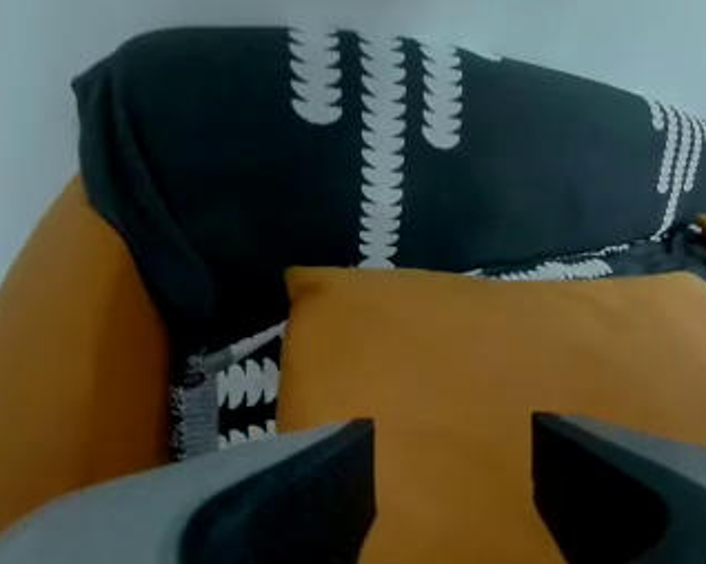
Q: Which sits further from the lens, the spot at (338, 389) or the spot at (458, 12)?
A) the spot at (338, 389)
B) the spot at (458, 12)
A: B) the spot at (458, 12)
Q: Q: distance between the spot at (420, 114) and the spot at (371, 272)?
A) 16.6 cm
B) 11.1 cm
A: A) 16.6 cm
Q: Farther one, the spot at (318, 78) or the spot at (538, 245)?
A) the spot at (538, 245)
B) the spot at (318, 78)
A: A) the spot at (538, 245)
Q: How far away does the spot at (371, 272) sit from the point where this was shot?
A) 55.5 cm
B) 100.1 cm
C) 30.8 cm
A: C) 30.8 cm
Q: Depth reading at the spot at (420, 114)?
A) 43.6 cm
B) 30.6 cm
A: B) 30.6 cm
